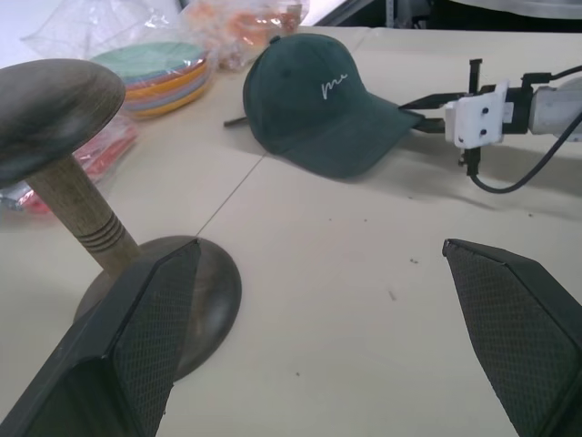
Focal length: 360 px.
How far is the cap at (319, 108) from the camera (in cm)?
43.4
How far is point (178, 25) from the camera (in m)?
0.691
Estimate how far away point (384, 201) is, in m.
0.378
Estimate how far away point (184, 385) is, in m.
0.274
